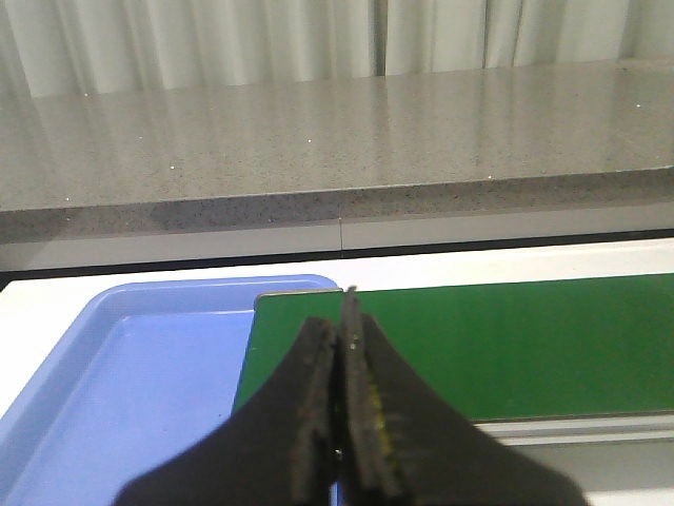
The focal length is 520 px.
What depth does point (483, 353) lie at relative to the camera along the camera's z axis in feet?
1.248

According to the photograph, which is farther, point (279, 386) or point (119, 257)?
point (119, 257)

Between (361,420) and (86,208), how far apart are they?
60.5 centimetres

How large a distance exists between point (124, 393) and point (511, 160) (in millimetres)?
502

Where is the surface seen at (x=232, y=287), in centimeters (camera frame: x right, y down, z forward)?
(-11.2, 6.1, 54.6)

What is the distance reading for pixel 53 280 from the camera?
639 mm

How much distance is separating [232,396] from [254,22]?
80.2cm

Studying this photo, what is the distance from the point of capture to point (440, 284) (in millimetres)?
582

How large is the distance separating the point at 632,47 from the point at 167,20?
967 millimetres

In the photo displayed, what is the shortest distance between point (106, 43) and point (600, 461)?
1082 millimetres

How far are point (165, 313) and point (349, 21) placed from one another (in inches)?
28.21

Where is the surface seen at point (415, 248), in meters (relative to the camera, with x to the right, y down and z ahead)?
(0.097, 0.023, 0.643)

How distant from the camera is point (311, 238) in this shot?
0.634 m

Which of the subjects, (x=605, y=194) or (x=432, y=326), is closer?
(x=432, y=326)

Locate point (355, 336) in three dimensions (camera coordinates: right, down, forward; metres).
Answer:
(0.003, 0.021, 0.103)

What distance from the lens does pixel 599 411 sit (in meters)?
0.325

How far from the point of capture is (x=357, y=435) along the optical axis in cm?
7.8

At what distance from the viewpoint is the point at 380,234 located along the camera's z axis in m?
0.633

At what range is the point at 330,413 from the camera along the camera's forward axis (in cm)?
8.9

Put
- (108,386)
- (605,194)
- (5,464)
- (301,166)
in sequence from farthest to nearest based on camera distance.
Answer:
(301,166) > (605,194) > (108,386) > (5,464)

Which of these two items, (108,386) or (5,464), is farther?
(108,386)

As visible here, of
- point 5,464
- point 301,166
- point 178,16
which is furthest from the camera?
point 178,16

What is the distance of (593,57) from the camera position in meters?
1.105
